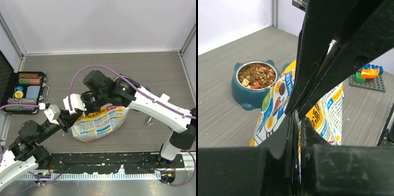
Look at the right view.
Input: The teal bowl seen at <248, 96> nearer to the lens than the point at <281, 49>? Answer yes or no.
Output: yes
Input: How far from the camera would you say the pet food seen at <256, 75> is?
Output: approximately 0.519 meters
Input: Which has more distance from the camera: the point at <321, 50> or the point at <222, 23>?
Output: the point at <222, 23>
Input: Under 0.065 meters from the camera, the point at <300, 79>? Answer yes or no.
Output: no
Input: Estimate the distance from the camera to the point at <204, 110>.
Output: approximately 0.496 meters
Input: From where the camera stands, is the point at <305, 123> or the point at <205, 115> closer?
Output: the point at <305, 123>
